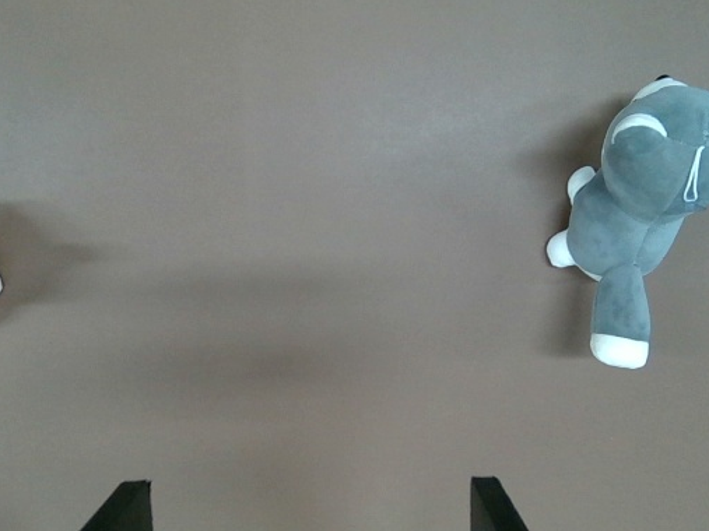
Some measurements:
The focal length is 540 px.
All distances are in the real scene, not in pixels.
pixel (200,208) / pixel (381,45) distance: 27 cm
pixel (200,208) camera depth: 61 cm
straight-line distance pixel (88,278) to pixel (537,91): 55 cm
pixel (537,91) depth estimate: 59 cm
